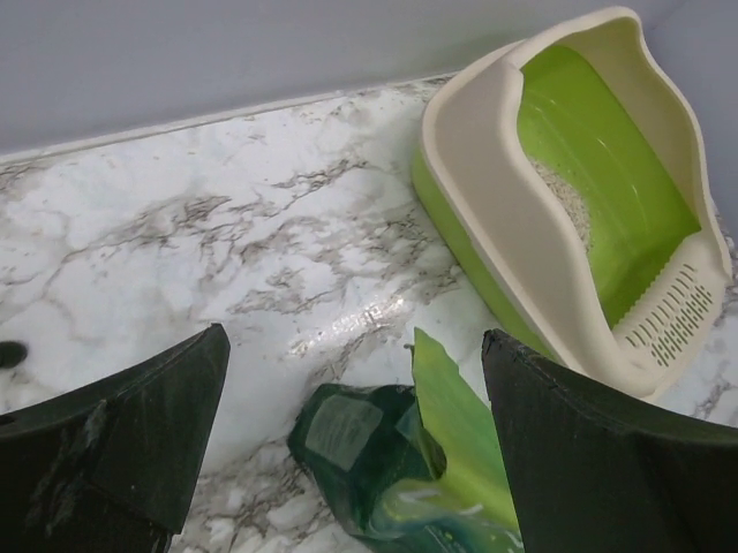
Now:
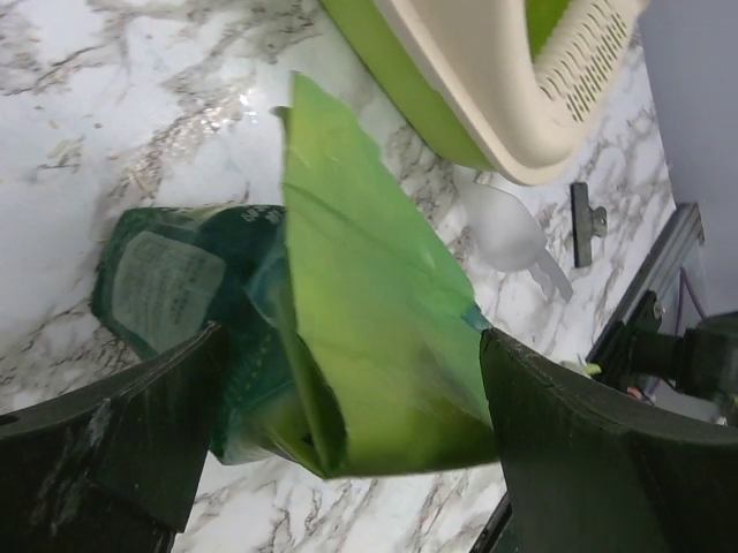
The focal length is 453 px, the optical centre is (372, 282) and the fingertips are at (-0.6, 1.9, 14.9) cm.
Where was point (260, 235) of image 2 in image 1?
[405, 400]
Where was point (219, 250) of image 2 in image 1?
[381, 405]
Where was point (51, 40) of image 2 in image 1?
[309, 288]
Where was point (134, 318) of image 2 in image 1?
[321, 444]
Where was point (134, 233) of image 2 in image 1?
[328, 395]
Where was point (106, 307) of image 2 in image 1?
[301, 439]
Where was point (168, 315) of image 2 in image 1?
[346, 439]
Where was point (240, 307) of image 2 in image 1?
[389, 438]
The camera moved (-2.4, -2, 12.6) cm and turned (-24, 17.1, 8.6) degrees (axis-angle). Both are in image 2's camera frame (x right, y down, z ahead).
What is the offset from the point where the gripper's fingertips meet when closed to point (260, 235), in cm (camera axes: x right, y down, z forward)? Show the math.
Same point in image 1: (405, 400)
Lens distortion: too large to triangulate
Depth by eye ≈ 15.2 cm
Right of the camera = (x - centre x) × depth / focal length = (260 - 372) × 15.2 / 453 = -3.8 cm
Down from the camera = (y - centre y) × depth / focal length = (235 - 282) × 15.2 / 453 = -1.6 cm
From the fingertips = (right, down, depth) - fingertips = (-3.8, -1.6, 15.2) - (-0.6, 1.9, 14.9) = (-3.2, -3.5, 0.3) cm
Would closing now pinch that exact spot? no
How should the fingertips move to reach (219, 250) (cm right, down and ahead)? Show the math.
Same point in image 1: (381, 405)
Lens distortion: too large to triangulate
Depth by eye ≈ 15.7 cm
Right of the camera = (x - centre x) × depth / focal length = (219 - 372) × 15.7 / 453 = -5.3 cm
Down from the camera = (y - centre y) × depth / focal length = (250 - 282) × 15.7 / 453 = -1.1 cm
From the fingertips = (right, down, depth) - fingertips = (-5.3, -1.1, 15.7) - (-0.6, 1.9, 14.9) = (-4.7, -3.0, 0.8) cm
Would closing now pinch that exact spot? no
